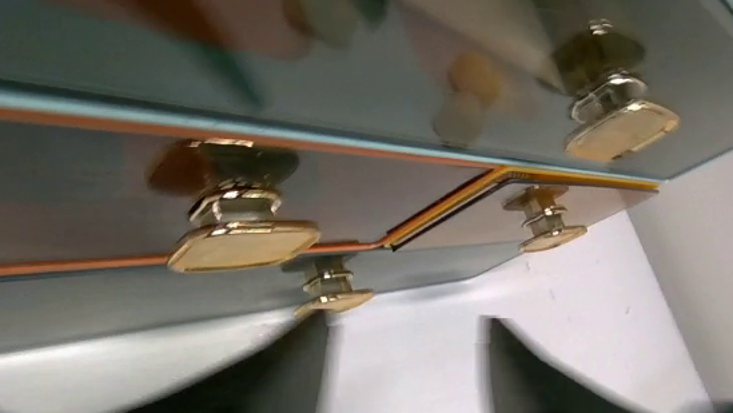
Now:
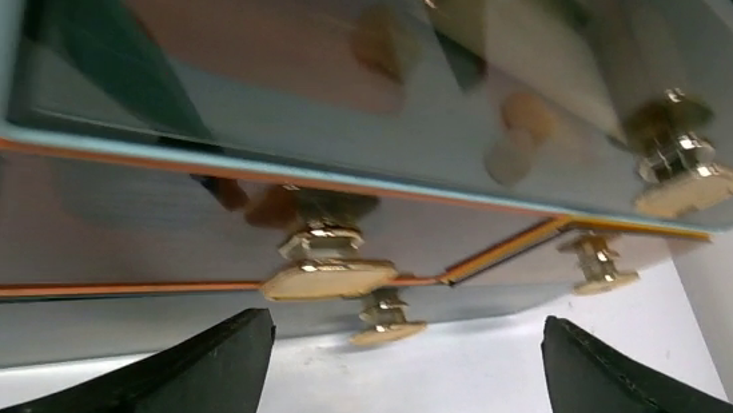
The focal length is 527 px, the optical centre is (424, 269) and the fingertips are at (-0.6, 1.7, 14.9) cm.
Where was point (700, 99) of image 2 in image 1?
[631, 33]
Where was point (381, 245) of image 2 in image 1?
[307, 207]
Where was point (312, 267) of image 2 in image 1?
[223, 232]
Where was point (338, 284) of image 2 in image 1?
[259, 251]
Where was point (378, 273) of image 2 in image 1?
[299, 235]
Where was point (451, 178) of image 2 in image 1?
[381, 129]
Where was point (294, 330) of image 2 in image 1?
[236, 308]
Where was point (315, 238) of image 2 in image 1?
[226, 200]
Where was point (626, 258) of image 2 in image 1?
[574, 212]
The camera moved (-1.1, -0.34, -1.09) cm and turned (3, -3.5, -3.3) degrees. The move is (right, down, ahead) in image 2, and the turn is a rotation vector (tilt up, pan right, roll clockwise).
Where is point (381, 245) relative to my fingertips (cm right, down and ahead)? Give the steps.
In image 1: (307, 207)
Lens distortion: small
With the camera's turn undone = (307, 207) rotated by (-3, 3.5, 3.3) degrees = (344, 230)
Parallax in x = 344 - 381 = -37 px
Pixels from centre = 344 - 424 = -80 px
Depth = (focal length * move right - pixels from centre * move ahead) / parallax = (527 * (-1.1) - (-80) * (-1.09)) / (-37) = (-579.7 - 87.2) / (-37) = -666.9 / (-37) = 18.0 cm
Right of the camera = (x - centre x) * depth / focal length = (381 - 424) * 18.0 / 527 = -1.5 cm
Down from the camera = (y - centre y) * depth / focal length = (245 - 269) * 18.0 / 527 = -0.8 cm
From the fingertips = (right, down, depth) - fingertips = (-1.5, -0.8, 18.0) - (-0.6, 1.7, 14.9) = (-0.9, -2.5, 3.1) cm
If I closed now, would that point be between the fingertips? no
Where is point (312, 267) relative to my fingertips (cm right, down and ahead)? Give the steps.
In image 1: (223, 232)
Lens distortion: small
With the camera's turn undone = (223, 232) rotated by (-3, 3.5, 3.3) degrees = (261, 250)
Parallax in x = 261 - 312 = -51 px
Pixels from centre = 261 - 424 = -163 px
Depth = (focal length * move right - pixels from centre * move ahead) / parallax = (527 * (-1.1) - (-163) * (-1.09)) / (-51) = (-579.7 - 177.67) / (-51) = -757.37 / (-51) = 14.9 cm
Right of the camera = (x - centre x) * depth / focal length = (312 - 424) * 14.9 / 527 = -3.2 cm
Down from the camera = (y - centre y) * depth / focal length = (267 - 269) * 14.9 / 527 = -0.1 cm
From the fingertips = (right, down, depth) - fingertips = (-3.2, -0.1, 14.9) - (-0.6, 1.7, 14.9) = (-2.6, -1.8, 0.0) cm
If I closed now, would that point be between the fingertips? maybe
